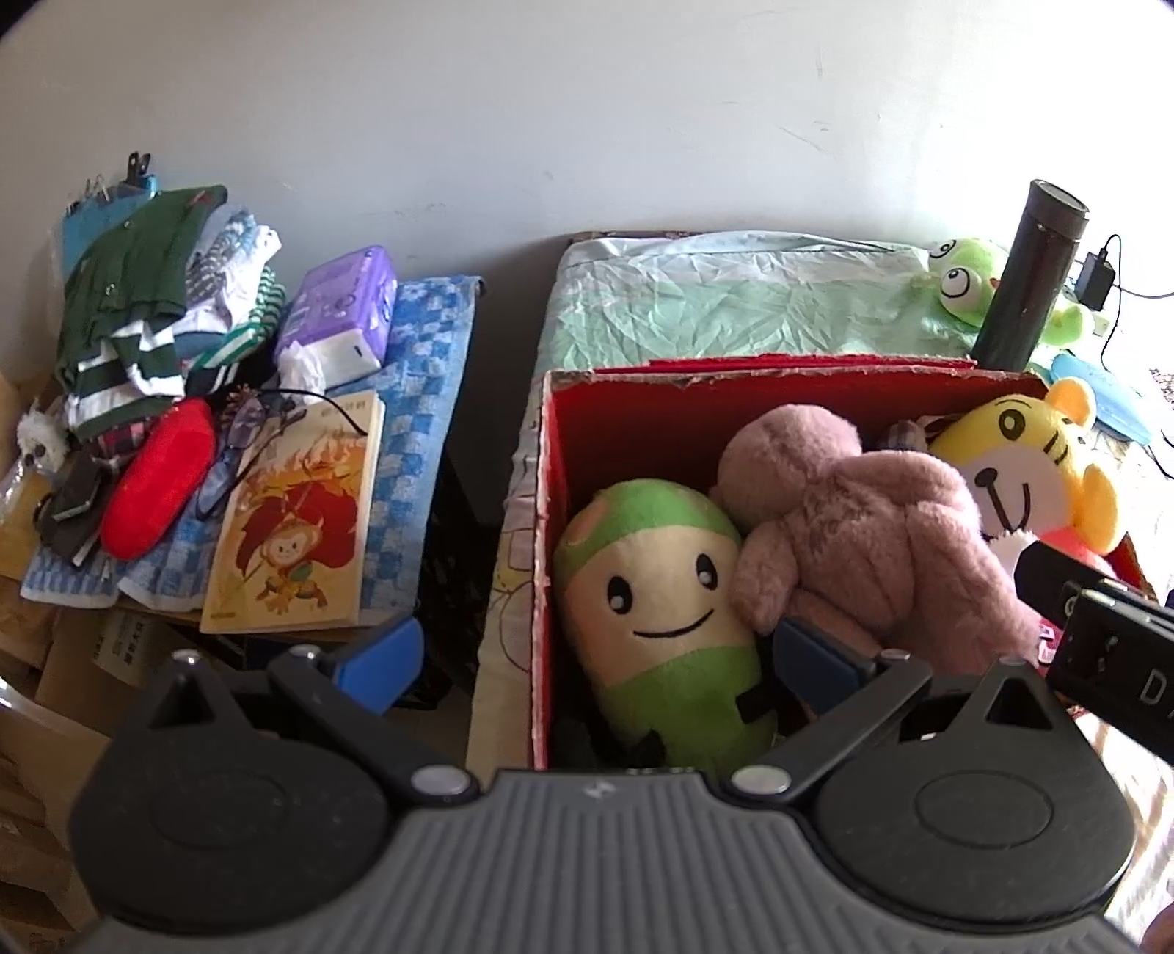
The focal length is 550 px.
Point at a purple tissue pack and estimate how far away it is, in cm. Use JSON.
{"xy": [342, 309], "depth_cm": 44.1}
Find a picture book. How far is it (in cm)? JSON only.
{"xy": [294, 522], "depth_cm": 36.4}
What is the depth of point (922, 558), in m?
0.160
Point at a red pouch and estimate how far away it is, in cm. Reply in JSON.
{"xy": [158, 478], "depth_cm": 35.4}
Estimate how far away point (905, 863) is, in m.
0.041
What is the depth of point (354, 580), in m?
0.336
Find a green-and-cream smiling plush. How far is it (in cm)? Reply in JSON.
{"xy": [661, 610], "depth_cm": 18.1}
